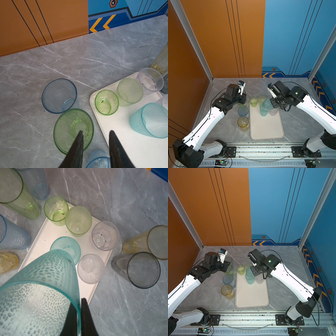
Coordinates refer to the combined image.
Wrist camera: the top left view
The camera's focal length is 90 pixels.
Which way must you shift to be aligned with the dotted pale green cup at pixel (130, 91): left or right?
right
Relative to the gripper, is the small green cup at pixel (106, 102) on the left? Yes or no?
No.
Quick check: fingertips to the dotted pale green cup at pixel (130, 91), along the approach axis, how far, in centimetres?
18
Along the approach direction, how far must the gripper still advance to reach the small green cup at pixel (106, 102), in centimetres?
23
